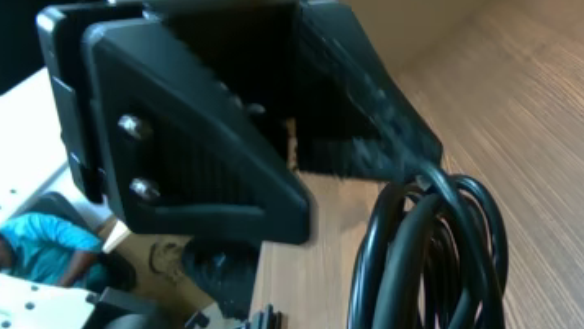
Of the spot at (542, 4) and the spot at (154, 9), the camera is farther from the spot at (542, 4).
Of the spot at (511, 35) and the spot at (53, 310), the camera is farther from the spot at (511, 35).
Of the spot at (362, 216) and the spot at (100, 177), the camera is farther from the spot at (362, 216).
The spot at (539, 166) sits 16.4 inches from the camera.
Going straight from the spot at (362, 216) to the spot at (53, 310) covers 12.6 inches.
